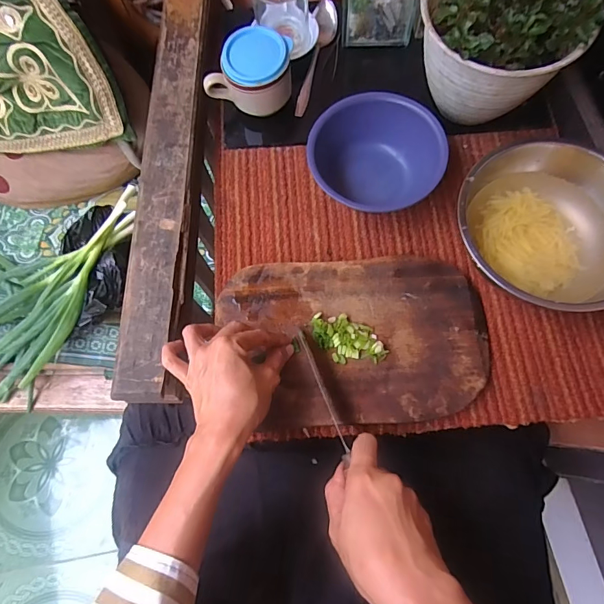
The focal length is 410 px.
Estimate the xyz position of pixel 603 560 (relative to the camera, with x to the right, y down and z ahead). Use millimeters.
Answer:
(556, 477, 760)

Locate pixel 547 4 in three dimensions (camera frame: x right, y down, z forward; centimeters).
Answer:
(24.3, -29.5, 40.7)

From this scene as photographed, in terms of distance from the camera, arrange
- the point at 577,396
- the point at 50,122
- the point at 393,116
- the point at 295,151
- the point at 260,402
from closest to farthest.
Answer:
1. the point at 260,402
2. the point at 577,396
3. the point at 393,116
4. the point at 295,151
5. the point at 50,122

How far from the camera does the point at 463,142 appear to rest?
53.2cm

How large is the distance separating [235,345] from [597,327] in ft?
1.28

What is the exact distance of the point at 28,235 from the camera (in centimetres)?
75.6

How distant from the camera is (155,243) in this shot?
1.534 feet

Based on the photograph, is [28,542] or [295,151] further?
[28,542]

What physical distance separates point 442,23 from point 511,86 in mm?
93

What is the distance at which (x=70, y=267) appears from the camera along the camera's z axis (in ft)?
2.16

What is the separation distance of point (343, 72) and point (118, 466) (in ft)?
1.97

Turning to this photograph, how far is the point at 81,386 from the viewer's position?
0.69 metres

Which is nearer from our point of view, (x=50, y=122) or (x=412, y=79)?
(x=412, y=79)

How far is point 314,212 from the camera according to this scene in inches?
20.25

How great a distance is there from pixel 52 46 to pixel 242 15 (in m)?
0.28

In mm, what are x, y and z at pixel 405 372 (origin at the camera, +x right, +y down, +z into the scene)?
(107, 73, 427)

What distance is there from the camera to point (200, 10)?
0.57 m

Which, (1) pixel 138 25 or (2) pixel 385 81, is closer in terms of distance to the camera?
(2) pixel 385 81

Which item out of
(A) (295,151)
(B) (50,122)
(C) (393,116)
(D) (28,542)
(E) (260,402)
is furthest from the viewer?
(D) (28,542)

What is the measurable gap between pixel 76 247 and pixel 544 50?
27.09 inches

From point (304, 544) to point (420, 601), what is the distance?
0.529 ft

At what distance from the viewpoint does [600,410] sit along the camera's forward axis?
1.366 feet

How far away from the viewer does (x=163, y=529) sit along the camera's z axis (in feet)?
0.98
